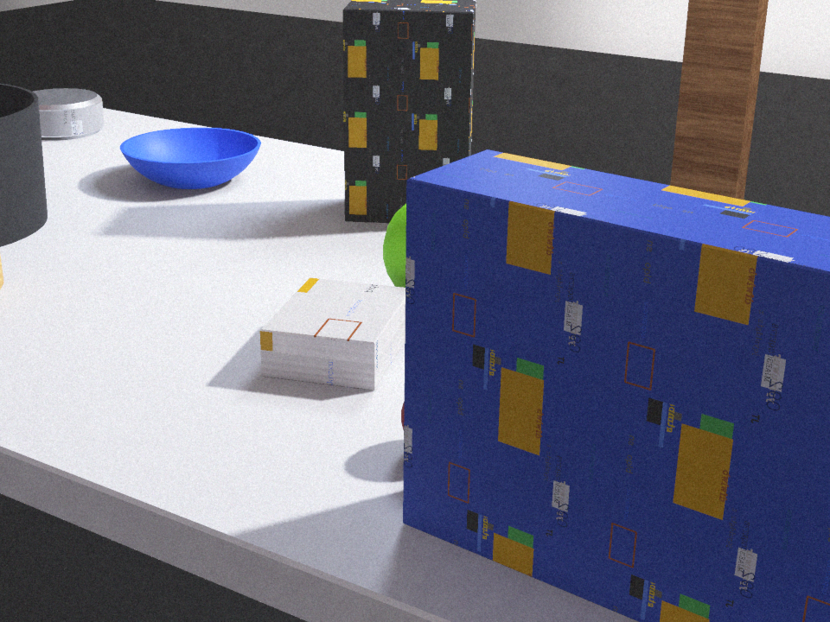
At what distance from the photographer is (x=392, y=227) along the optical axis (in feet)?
2.515

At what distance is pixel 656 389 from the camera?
17.57 inches

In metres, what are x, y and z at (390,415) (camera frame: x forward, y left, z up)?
(0.649, 0.013, -0.057)

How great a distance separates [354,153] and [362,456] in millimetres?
380

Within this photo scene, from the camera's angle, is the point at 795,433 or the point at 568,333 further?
the point at 568,333

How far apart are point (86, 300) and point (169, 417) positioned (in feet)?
0.612

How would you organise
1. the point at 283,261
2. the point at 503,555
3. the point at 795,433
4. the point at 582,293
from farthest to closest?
the point at 283,261
the point at 503,555
the point at 582,293
the point at 795,433

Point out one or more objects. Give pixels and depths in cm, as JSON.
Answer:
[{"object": "bowl", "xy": [191, 151], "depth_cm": 109.2}, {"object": "box", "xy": [335, 334], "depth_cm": 67.4}]

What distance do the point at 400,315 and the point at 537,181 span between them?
24.7 centimetres

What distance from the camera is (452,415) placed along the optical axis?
512 mm

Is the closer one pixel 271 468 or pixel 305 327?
pixel 271 468

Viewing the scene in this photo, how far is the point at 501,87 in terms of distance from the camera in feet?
15.187

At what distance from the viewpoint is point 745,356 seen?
0.420m

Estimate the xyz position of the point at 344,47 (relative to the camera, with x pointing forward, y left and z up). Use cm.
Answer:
(90.1, 5.3, 19.9)

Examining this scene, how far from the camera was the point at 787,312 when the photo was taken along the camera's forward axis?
15.98 inches

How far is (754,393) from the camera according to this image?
42.3 cm

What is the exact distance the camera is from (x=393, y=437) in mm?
627

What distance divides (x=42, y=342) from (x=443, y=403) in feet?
1.069
